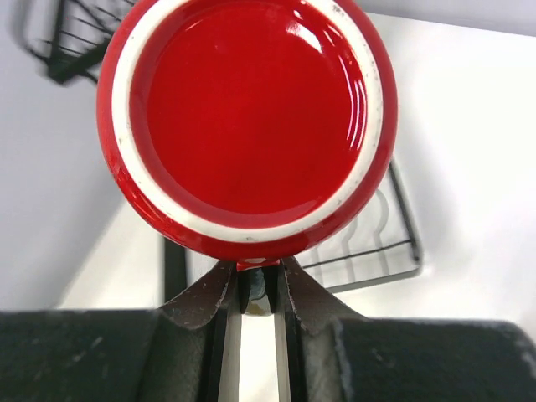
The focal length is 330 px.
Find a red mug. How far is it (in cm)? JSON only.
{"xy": [246, 112], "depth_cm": 9.3}
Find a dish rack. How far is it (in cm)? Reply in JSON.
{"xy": [377, 250], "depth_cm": 34.9}
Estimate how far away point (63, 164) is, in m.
0.52
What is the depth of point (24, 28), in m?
0.41
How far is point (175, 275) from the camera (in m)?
0.41
